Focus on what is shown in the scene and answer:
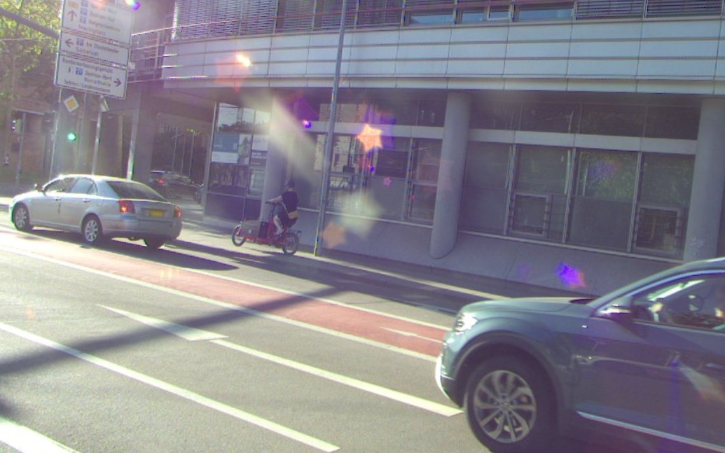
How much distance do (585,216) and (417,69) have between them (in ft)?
17.2

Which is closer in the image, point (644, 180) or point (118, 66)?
point (644, 180)

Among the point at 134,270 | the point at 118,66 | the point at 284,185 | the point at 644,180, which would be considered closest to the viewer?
the point at 134,270

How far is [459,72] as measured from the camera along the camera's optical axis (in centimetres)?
1598

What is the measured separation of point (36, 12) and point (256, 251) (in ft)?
114

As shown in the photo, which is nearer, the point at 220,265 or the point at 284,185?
the point at 220,265

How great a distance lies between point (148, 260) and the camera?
14.3 m

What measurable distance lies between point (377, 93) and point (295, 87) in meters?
2.44

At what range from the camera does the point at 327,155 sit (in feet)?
66.1

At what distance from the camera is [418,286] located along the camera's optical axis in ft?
47.1

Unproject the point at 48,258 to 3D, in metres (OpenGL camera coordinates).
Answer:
(-5.33, -0.53, -12.54)

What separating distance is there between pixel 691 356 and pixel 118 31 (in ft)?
75.9

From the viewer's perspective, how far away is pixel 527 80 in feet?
49.5

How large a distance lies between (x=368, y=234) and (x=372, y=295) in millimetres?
5789

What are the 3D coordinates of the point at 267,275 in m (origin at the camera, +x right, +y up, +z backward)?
(-1.84, -0.93, -13.94)

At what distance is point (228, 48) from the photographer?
2122 centimetres

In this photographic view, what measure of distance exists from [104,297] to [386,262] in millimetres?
9166

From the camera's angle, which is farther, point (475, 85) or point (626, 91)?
point (475, 85)

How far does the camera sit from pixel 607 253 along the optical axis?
14795 mm

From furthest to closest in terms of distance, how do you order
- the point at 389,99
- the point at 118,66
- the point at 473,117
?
1. the point at 118,66
2. the point at 389,99
3. the point at 473,117

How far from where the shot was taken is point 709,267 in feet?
42.8

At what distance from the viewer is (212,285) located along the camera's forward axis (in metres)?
11.7

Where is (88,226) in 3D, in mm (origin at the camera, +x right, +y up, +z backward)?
(-5805, 0, -15565)
